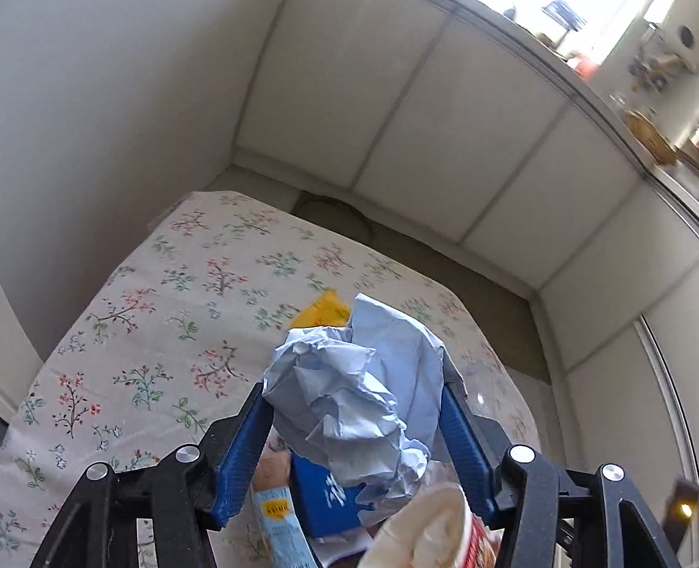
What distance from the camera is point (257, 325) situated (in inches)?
13.02

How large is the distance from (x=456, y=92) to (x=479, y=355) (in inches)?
26.62

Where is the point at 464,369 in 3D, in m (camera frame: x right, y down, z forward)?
(0.158, 0.116, 0.425)

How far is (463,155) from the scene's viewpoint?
852 millimetres

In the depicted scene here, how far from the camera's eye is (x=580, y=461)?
0.660m

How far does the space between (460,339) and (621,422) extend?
0.614m

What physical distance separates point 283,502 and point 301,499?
0.027m

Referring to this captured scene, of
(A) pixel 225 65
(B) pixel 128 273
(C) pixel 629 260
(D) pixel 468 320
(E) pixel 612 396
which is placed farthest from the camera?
(C) pixel 629 260

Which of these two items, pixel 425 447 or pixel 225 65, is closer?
pixel 425 447

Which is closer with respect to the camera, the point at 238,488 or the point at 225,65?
the point at 238,488

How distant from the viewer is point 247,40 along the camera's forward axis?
23.54 inches

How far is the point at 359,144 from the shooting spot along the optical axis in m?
0.881

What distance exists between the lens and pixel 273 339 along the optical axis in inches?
12.85

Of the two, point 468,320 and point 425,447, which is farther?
point 468,320

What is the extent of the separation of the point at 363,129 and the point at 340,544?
2.977 feet

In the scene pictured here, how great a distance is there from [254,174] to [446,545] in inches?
41.49

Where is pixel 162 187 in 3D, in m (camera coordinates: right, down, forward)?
(-0.395, -0.211, 0.599)

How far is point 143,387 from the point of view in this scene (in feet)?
0.802

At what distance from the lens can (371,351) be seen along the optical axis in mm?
108

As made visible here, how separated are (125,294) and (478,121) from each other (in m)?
0.884

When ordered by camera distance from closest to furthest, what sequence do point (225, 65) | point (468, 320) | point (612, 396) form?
1. point (468, 320)
2. point (225, 65)
3. point (612, 396)

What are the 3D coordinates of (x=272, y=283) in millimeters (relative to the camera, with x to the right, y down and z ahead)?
(-89, -1, 378)

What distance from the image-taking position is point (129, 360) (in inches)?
9.93
